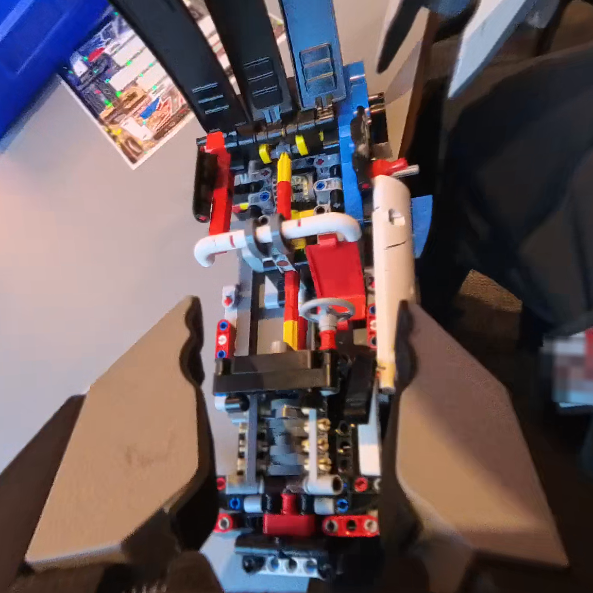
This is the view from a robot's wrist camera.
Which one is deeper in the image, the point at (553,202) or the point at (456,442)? The point at (553,202) lies farther out.
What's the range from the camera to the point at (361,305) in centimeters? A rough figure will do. 18 centimeters from the camera.
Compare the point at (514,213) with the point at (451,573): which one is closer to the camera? The point at (451,573) is nearer.
